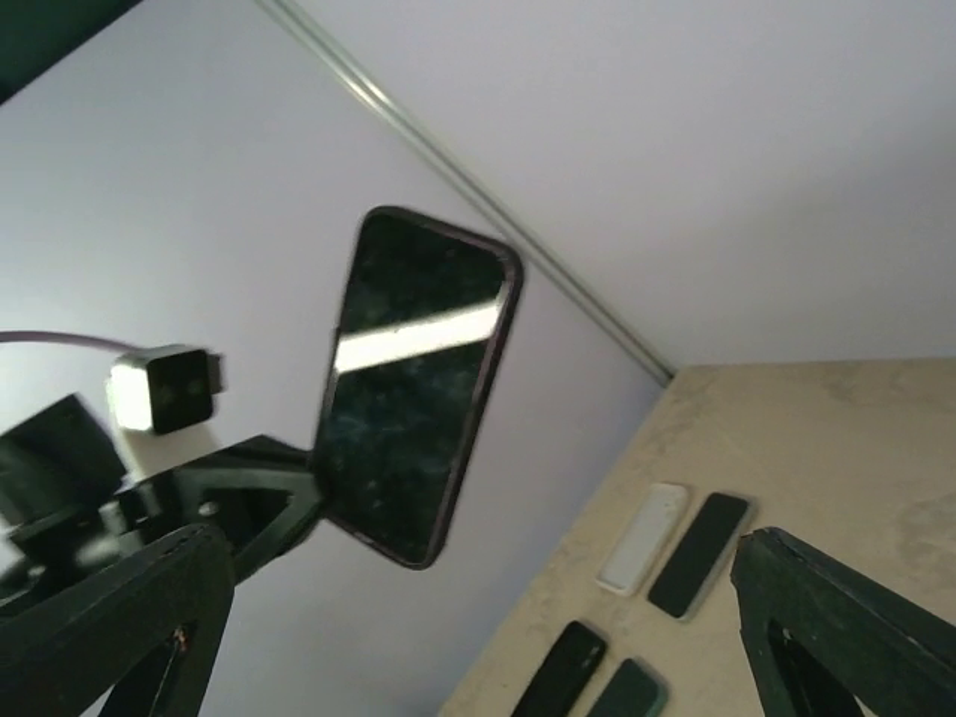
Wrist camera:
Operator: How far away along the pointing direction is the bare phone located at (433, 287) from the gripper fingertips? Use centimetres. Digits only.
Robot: 15.2
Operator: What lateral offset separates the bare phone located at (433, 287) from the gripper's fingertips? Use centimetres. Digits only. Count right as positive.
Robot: -2.1
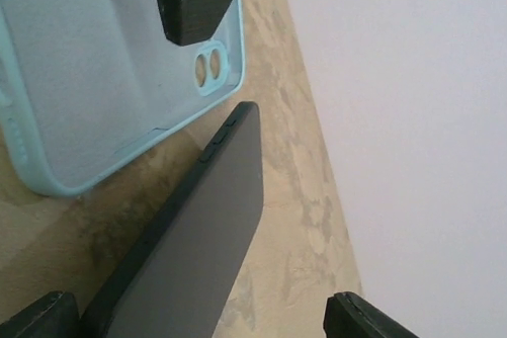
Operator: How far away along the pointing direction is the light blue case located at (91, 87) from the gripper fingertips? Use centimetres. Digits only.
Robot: 6.2
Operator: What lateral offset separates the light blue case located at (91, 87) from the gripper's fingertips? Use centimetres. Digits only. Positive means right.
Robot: -3.8
